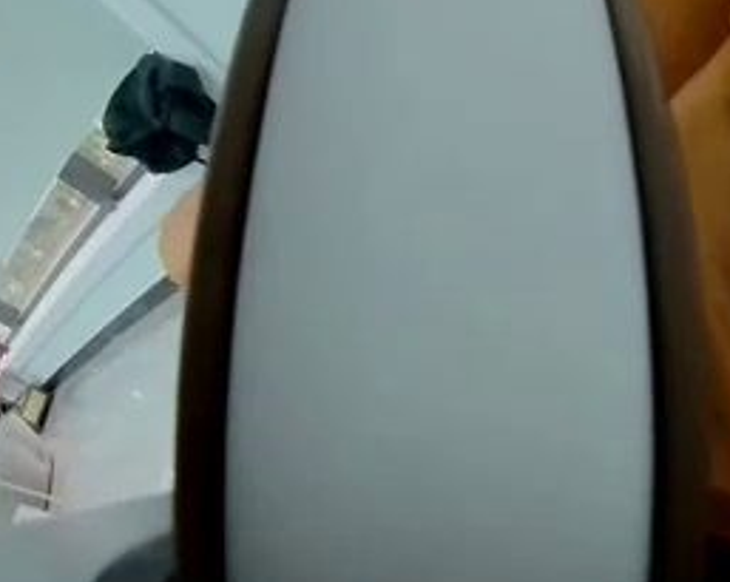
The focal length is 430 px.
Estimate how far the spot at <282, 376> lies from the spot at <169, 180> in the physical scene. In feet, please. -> 4.7 ft.
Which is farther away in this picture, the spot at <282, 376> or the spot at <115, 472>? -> The spot at <115, 472>.
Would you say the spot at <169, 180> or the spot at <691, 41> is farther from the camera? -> The spot at <169, 180>.
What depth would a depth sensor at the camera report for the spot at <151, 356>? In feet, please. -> 5.6 ft.
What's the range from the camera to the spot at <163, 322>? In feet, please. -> 5.8 ft.
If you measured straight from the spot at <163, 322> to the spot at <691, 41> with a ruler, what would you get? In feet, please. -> 6.3 ft.
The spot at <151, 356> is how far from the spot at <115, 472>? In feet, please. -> 1.6 ft.
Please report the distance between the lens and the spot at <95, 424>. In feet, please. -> 6.0 ft.
